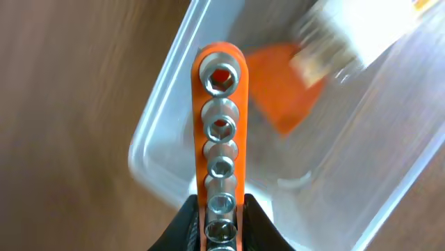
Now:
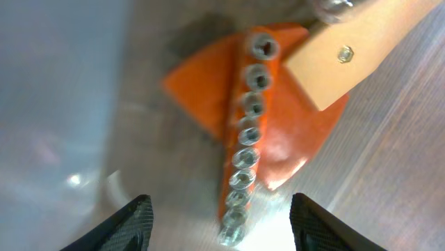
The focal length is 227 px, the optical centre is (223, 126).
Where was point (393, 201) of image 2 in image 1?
[366, 166]
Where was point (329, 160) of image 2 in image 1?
[325, 126]
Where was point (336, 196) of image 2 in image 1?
[328, 153]
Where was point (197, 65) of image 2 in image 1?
[261, 54]
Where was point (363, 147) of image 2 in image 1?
[346, 121]
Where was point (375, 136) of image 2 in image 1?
[353, 115]
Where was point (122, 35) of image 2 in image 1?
[226, 39]
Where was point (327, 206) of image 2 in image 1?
[321, 160]
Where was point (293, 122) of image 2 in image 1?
[304, 89]
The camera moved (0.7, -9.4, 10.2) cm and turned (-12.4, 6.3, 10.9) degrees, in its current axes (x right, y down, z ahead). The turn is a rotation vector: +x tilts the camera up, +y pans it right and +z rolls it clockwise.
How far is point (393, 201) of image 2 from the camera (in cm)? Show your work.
Match in image 1: (366, 166)
Lens distortion: small
Corrected for the turn = (366, 166) rotated by (12.4, -6.3, -10.9) degrees = (333, 92)
Parallax in y = 92 - 201 = -109 px
Pixels from centre = 92 - 126 = -34 px
Depth = (focal length * move down - pixels from centre * move ahead) / parallax = (227 * (-9.4) - (-34) * 10.2) / (-109) = (-2133.8 - (-346.8)) / (-109) = -1787 / (-109) = 16.4 cm
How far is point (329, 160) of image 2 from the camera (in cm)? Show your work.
Match in image 1: (325, 126)
Lens distortion: small
Corrected for the turn = (325, 126) rotated by (12.4, -6.3, -10.9) degrees = (293, 60)
Parallax in y = 60 - 160 = -100 px
Pixels from centre = 60 - 126 = -66 px
Depth = (focal length * move down - pixels from centre * move ahead) / parallax = (227 * (-9.4) - (-66) * 10.2) / (-100) = (-2133.8 - (-673.2)) / (-100) = -1460.6 / (-100) = 14.6 cm
